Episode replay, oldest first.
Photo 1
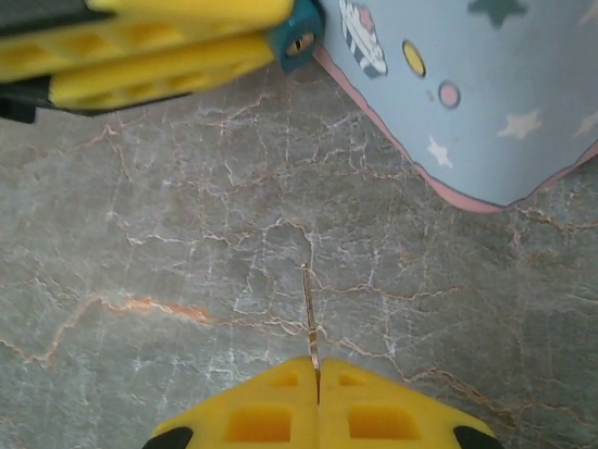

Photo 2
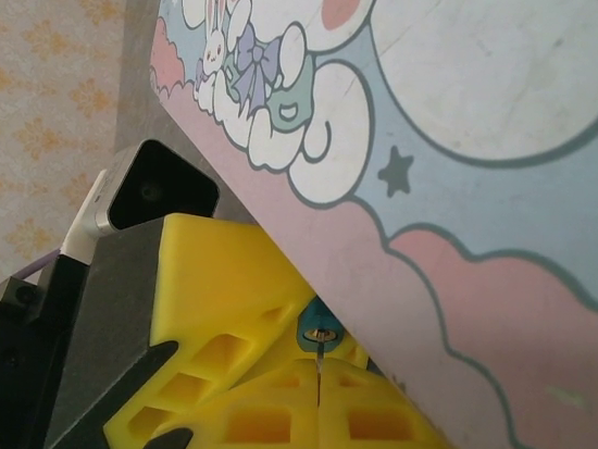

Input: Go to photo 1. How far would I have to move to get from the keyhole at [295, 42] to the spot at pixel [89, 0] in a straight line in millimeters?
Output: 44
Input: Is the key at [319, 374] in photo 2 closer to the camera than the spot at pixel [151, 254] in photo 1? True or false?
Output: True.
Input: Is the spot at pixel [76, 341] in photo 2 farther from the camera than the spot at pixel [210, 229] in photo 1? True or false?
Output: False.
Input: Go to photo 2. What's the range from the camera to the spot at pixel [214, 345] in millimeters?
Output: 96
